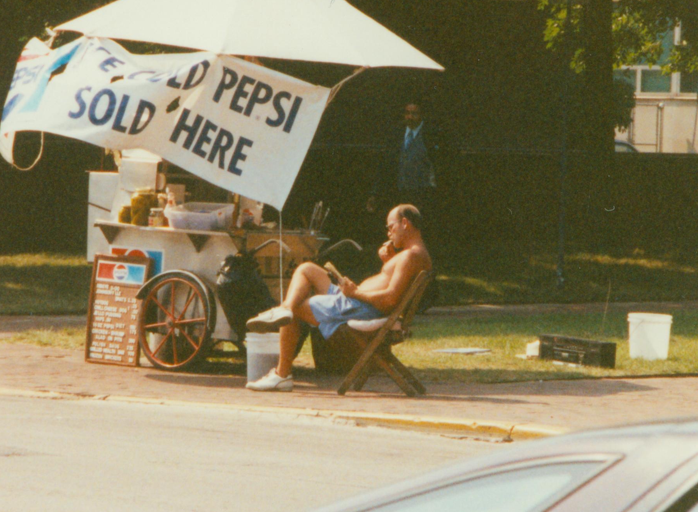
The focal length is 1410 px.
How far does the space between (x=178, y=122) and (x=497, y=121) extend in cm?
2108

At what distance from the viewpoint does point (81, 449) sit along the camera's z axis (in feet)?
28.6

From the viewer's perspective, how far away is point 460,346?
46.5 feet

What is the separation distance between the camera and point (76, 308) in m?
17.2

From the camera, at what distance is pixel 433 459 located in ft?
28.9

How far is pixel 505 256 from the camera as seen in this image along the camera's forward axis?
2277 cm

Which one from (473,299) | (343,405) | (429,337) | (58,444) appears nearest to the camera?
(58,444)

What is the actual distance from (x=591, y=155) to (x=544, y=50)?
921cm

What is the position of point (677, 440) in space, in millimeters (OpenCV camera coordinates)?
(578, 323, 2484)

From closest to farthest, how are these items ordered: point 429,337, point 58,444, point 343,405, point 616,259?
1. point 58,444
2. point 343,405
3. point 429,337
4. point 616,259

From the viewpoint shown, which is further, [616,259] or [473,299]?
[616,259]

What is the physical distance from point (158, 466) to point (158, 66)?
4945mm

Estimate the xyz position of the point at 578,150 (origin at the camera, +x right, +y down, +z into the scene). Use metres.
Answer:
(4.36, -2.01, 26.81)

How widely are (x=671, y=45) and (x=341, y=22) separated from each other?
134ft

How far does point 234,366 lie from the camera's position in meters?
13.1

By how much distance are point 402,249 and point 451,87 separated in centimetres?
2083

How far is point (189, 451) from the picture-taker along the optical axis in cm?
882

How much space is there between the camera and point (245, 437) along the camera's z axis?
9.48m

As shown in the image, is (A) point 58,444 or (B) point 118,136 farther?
(B) point 118,136

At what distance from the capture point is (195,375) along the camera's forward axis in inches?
489

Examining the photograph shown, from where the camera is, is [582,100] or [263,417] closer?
[263,417]

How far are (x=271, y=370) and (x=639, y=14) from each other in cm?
1662

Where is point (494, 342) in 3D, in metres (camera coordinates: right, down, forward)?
(1.48, 0.88, 14.36)
